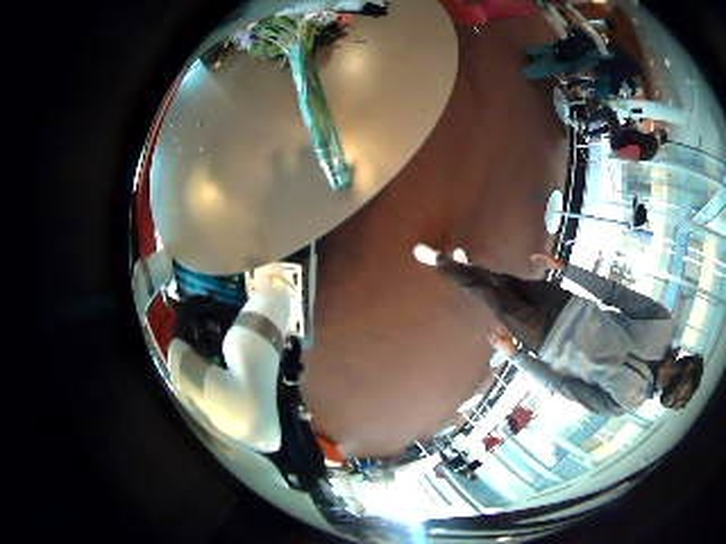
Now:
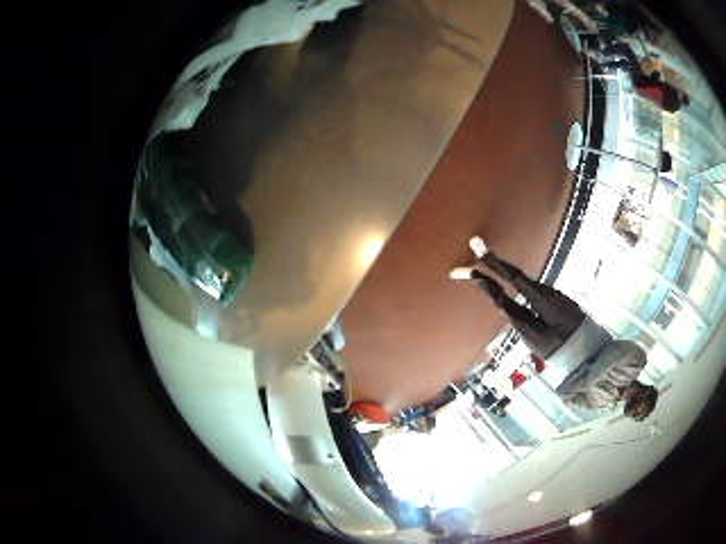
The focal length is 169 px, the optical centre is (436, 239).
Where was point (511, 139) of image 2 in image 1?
[493, 201]
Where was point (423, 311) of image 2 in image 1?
[394, 348]
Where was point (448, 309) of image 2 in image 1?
[420, 352]
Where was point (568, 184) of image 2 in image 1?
[549, 247]
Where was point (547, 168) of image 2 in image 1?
[528, 233]
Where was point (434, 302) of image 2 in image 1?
[407, 341]
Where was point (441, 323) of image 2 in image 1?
[411, 366]
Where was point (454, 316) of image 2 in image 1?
[426, 362]
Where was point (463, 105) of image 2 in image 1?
[406, 161]
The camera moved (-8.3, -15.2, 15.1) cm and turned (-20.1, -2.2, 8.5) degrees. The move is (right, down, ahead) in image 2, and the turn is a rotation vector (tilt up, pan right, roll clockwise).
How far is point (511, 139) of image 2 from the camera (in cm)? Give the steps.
In image 1: (493, 201)
Lens distortion: too large to triangulate
Estimated depth ≈ 107.2 cm
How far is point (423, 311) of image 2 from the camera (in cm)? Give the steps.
In image 1: (394, 348)
Lens distortion: too large to triangulate
Estimated depth ≈ 141.9 cm
